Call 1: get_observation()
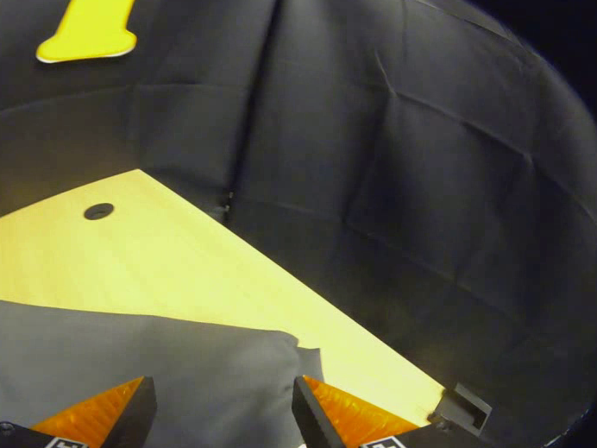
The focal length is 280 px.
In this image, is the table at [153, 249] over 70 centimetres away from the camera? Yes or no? no
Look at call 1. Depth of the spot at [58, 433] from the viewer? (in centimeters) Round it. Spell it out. four centimetres
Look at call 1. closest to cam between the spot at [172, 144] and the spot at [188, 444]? the spot at [188, 444]
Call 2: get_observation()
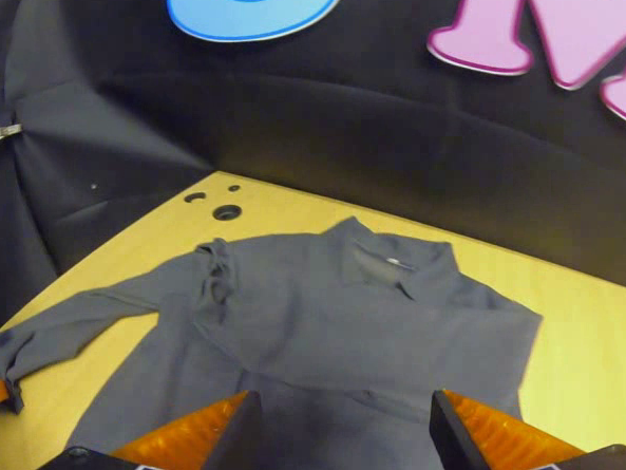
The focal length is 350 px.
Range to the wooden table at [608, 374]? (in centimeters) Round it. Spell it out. thirty-one centimetres
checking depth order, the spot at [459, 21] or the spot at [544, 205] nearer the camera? the spot at [459, 21]
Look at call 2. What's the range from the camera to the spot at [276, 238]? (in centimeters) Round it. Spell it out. fifty-two centimetres
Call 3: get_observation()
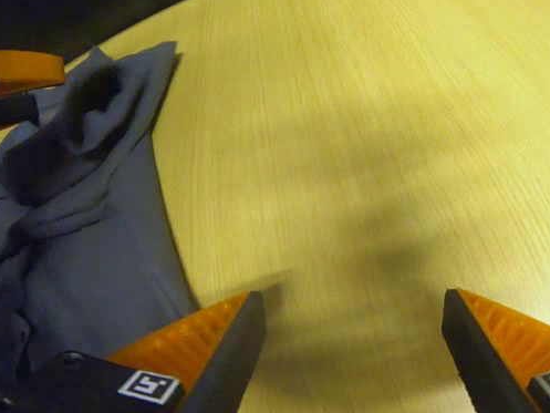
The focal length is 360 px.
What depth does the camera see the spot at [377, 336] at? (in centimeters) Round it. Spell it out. nineteen centimetres
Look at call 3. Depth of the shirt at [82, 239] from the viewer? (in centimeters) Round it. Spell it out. thirty-one centimetres
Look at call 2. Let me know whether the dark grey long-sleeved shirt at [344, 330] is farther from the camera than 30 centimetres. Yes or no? yes
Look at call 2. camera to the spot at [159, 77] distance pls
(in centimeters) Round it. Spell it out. fifty-four centimetres
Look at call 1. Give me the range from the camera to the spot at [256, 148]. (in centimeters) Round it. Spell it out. sixty-four centimetres
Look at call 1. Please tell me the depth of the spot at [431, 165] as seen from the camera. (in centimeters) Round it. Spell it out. fifty-two centimetres
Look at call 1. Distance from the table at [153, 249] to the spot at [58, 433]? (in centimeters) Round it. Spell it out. thirty-two centimetres
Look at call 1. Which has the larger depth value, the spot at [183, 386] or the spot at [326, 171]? the spot at [326, 171]
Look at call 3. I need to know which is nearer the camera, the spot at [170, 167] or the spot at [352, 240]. the spot at [352, 240]
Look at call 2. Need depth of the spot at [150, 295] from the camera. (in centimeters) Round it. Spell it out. forty-three centimetres
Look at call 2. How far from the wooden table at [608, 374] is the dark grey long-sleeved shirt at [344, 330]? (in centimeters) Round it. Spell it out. forty centimetres
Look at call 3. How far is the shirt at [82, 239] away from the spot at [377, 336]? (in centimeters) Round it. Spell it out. twenty-eight centimetres
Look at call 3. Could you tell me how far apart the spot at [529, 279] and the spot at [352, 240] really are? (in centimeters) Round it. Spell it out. eleven centimetres
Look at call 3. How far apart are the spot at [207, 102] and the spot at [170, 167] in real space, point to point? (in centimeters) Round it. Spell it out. eight centimetres
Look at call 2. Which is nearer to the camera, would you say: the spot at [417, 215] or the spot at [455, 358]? the spot at [455, 358]
